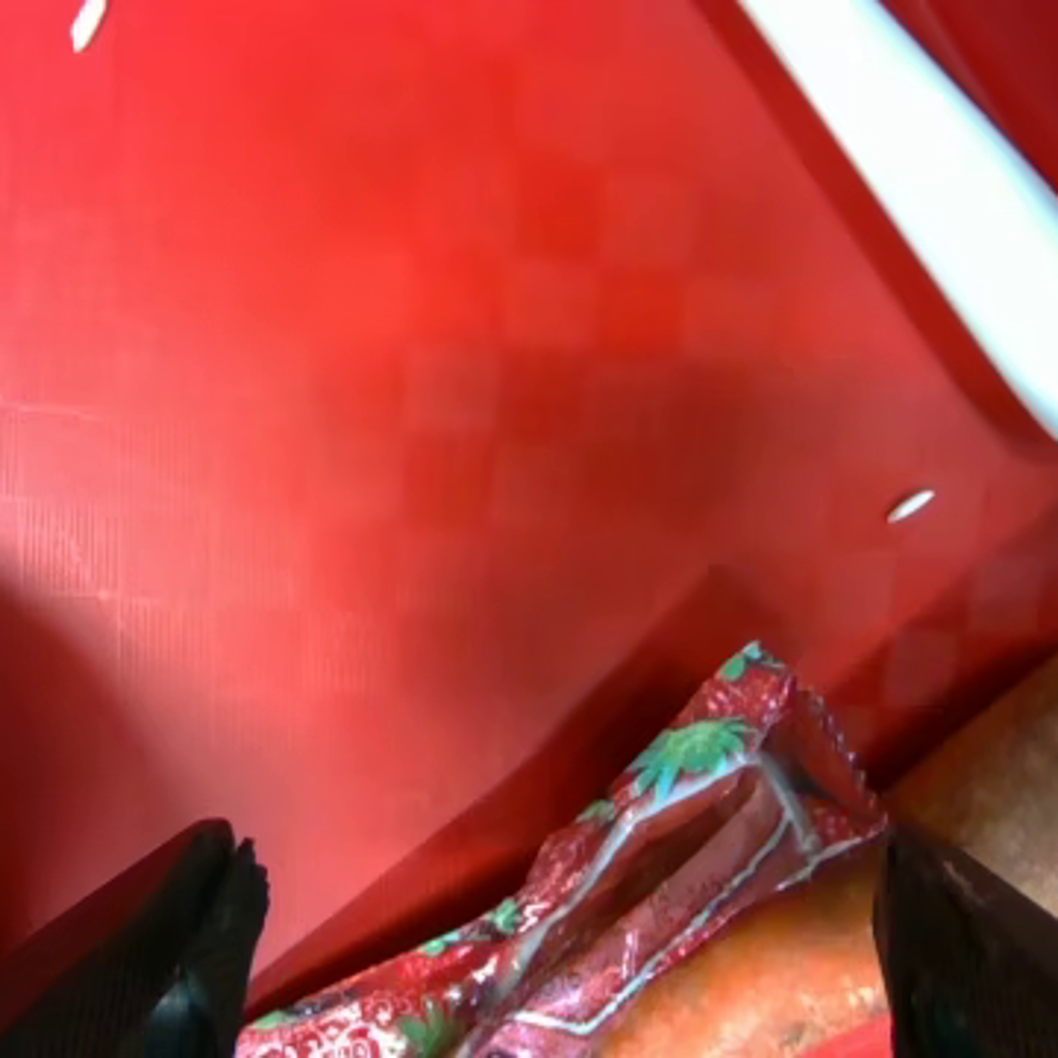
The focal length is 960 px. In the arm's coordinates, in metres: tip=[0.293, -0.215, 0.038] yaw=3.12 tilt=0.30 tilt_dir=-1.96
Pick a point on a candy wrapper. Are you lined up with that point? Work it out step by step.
Candy wrapper: pixel (739, 806)
Spot straight below the gripper: (526, 705)
Offset right in the picture: about 0.029 m
Offset up in the picture: about -0.010 m
Picture right, in the arm's axes = (cos(yaw), sin(yaw)) = (cos(3.12), sin(3.12)) = (-1.000, 0.022)
Picture up, in the arm's axes = (-sin(yaw), cos(yaw)) = (-0.022, -1.000)
Move = offset right * picture right + offset up * picture up = 0.029 * (-1.000, 0.022) + (-0.010) * (-0.022, -1.000) = (-0.029, 0.011) m
New position = tip + move = (0.293, -0.215) + (-0.029, 0.011) = (0.264, -0.204) m
Length of the move = sqrt((-0.029)^2 + 0.011^2) = 0.031 m
Lined up (within 0.02 m)? 0.031 >= 0.02, so no
